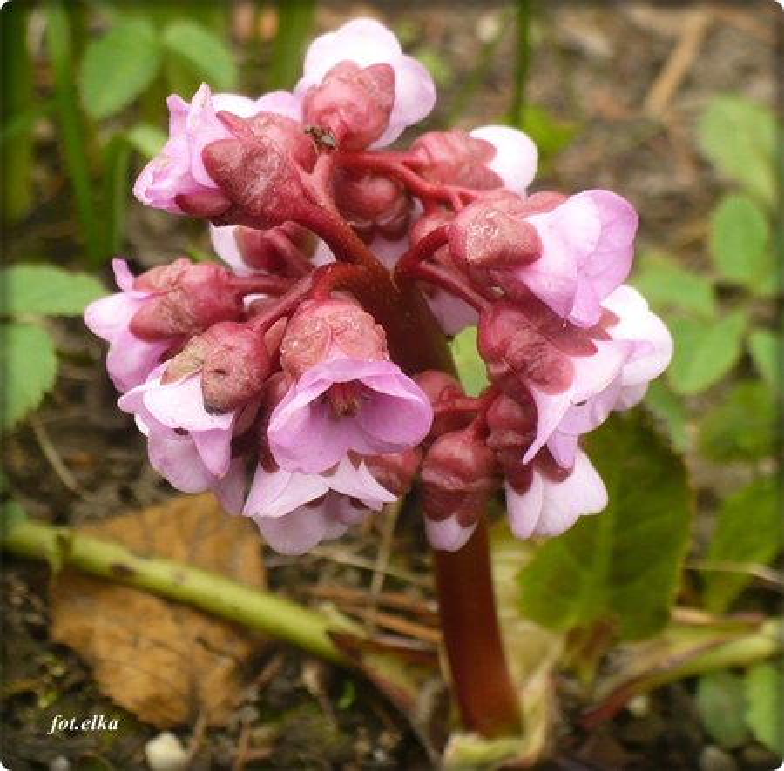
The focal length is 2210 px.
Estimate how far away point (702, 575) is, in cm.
45.9
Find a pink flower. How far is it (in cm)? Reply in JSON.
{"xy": [629, 375], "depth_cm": 34.5}
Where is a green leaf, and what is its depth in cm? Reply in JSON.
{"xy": [617, 540], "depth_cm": 41.4}
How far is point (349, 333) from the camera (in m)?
0.321
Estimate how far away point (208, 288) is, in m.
0.340
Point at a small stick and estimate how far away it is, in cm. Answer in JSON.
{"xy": [678, 63], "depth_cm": 62.8}
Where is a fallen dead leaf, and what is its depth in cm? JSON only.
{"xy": [157, 629], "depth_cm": 42.3}
